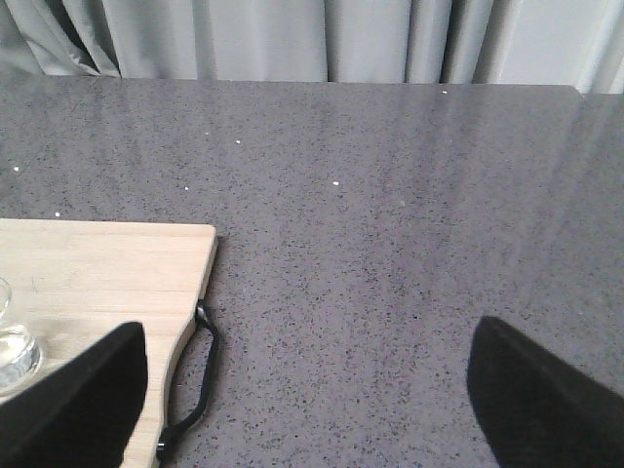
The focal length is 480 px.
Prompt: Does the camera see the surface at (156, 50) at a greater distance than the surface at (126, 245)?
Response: Yes

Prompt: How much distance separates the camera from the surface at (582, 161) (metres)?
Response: Approx. 0.543 meters

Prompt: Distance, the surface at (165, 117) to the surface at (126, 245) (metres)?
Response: Approx. 0.253 meters

